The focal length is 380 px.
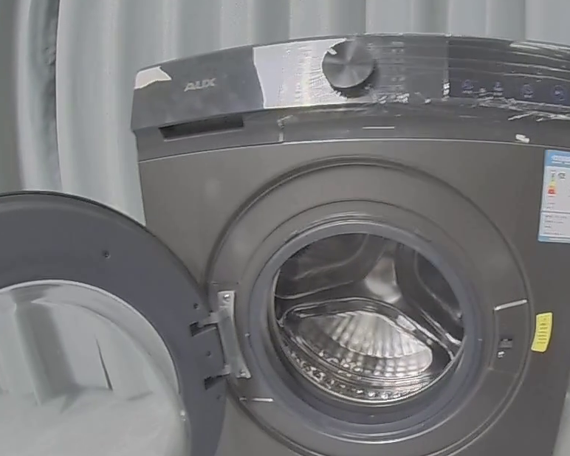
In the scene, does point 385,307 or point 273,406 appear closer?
point 273,406

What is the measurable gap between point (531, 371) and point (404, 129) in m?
0.352

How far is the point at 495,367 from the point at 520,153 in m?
0.280

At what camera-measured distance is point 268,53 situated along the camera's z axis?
477mm

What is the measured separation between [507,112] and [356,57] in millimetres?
178

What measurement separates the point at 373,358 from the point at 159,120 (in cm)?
57.0

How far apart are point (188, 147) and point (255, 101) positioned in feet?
0.355

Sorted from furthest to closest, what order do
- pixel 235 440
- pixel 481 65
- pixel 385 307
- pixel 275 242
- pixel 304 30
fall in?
pixel 304 30 → pixel 385 307 → pixel 235 440 → pixel 275 242 → pixel 481 65

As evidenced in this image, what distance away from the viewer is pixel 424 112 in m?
0.416

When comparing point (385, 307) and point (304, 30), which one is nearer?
point (385, 307)

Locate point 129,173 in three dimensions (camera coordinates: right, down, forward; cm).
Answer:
(-45.2, -16.7, 117.7)

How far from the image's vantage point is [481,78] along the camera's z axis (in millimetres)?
392

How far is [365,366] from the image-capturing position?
71.4 centimetres

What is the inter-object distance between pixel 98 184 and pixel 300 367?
95.3 centimetres

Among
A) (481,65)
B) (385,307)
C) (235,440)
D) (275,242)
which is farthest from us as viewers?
(385,307)

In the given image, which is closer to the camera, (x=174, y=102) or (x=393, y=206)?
(x=393, y=206)

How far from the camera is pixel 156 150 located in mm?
544

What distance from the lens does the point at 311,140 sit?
0.469 meters

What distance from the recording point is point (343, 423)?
0.517 metres

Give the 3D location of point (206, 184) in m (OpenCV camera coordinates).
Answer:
(-0.101, -0.056, 0.525)

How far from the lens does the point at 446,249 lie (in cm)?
43.9

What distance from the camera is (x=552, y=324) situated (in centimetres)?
39.2

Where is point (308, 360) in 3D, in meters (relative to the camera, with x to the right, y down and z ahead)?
(0.034, 0.226, 0.649)
